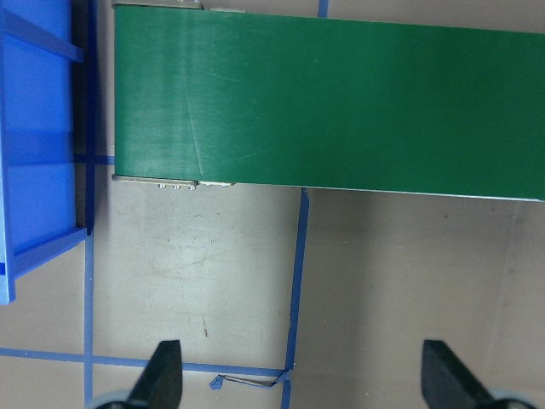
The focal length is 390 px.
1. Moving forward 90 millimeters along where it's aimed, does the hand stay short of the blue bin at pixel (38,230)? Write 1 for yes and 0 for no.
1
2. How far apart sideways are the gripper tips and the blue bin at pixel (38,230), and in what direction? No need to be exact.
Probably 23 centimeters left.
